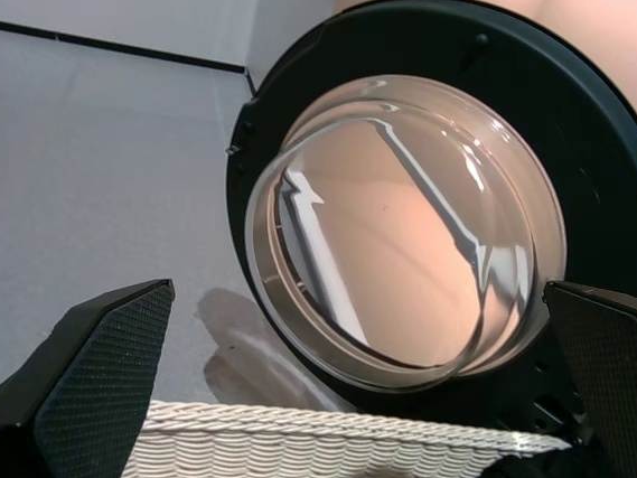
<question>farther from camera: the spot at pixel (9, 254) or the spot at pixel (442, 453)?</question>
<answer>The spot at pixel (9, 254)</answer>
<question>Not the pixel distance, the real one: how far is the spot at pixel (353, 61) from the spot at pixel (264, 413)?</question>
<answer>27.5 centimetres</answer>
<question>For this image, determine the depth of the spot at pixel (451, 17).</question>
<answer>29.9 centimetres</answer>
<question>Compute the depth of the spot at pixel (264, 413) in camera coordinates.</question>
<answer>27.9 centimetres</answer>
